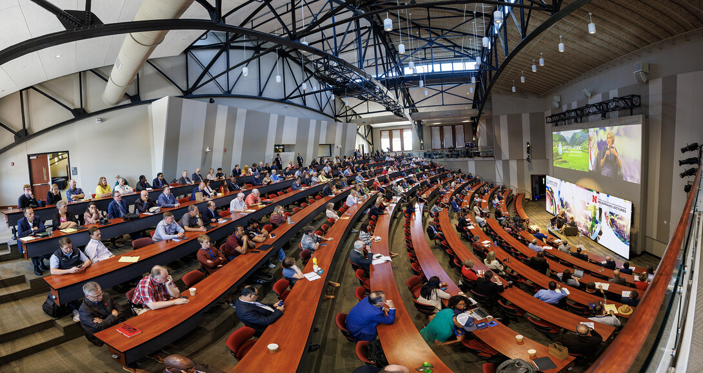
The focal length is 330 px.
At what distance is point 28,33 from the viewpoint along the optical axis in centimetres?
630

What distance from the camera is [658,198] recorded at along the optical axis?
446 inches

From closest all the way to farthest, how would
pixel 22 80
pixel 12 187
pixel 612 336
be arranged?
1. pixel 612 336
2. pixel 22 80
3. pixel 12 187

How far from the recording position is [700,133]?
956 cm

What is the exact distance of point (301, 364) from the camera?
332 centimetres

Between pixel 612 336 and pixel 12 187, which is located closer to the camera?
pixel 612 336

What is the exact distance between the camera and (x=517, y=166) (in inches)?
898

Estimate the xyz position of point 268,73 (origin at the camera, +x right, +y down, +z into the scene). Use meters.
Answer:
(-4.70, -6.40, 18.97)

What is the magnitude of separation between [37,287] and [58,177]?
8317mm

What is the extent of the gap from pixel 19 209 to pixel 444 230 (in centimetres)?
1030

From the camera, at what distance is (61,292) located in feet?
14.0

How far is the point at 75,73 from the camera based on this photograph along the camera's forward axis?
11336mm

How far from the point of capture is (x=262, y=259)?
232 inches

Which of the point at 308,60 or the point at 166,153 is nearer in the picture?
the point at 166,153

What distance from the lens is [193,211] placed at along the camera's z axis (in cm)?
686

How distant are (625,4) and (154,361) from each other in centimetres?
1306

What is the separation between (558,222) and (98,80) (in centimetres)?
2034

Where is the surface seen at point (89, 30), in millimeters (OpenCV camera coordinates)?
(-3976, -2367, 5074)

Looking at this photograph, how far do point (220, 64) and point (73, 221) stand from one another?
37.2ft

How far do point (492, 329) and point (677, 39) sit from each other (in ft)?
38.6

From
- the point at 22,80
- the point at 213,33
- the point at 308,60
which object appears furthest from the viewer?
the point at 308,60

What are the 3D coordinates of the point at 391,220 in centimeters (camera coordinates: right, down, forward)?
(127, 110, 1073)
